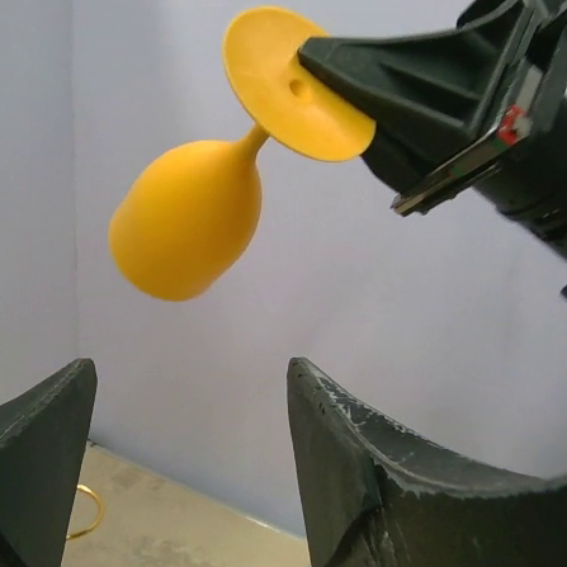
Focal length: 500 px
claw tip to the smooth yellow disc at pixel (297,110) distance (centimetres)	11
